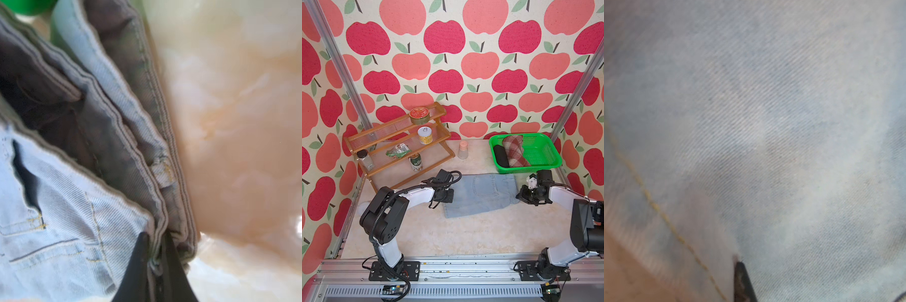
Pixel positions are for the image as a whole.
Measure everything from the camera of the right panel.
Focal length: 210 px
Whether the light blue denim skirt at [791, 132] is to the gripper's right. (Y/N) Y.
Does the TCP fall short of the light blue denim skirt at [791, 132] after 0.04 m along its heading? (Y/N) N.
